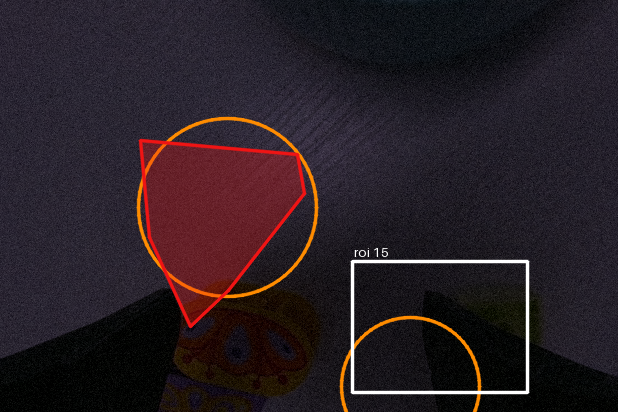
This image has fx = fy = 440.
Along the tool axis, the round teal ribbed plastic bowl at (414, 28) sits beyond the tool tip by 32 mm.
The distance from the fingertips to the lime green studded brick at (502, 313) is 88 mm.
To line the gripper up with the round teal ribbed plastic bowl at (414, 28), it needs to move 30 mm to the right.
